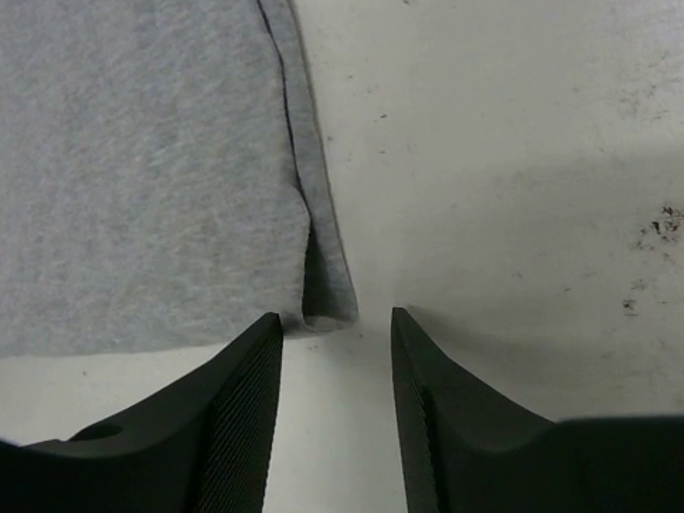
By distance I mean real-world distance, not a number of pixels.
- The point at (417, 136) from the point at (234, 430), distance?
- 83 millimeters
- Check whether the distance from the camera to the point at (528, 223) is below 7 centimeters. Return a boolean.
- false
